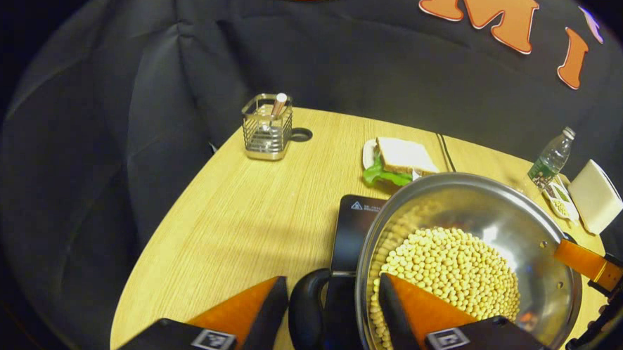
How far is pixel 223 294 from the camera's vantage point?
193mm

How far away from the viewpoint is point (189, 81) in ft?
1.737

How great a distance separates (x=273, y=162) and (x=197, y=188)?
0.136 m

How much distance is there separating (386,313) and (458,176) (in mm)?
148

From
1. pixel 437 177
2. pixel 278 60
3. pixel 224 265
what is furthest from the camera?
pixel 278 60

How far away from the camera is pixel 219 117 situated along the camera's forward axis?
0.661 m

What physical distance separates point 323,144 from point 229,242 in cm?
27.6

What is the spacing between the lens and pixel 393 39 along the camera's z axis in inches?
16.16

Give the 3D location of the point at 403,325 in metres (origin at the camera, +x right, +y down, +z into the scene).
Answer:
(0.039, 0.075, 0.071)

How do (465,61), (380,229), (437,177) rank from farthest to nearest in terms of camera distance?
1. (465,61)
2. (437,177)
3. (380,229)

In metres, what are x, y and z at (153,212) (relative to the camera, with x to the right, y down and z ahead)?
(-0.479, 0.119, 0.549)

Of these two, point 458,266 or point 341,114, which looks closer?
point 458,266

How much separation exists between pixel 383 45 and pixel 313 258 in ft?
1.713

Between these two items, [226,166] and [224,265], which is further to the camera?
[226,166]

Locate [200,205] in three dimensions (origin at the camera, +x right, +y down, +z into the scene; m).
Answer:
(-0.157, 0.047, 0.288)

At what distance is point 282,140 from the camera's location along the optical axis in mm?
361

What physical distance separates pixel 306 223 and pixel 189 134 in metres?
0.538

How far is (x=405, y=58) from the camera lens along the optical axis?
1.436 feet

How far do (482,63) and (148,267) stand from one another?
786mm

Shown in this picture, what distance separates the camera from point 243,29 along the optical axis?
47.0 centimetres

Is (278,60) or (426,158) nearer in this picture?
(426,158)

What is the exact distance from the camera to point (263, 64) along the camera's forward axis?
0.542 meters

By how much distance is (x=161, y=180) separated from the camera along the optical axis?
55.5 cm
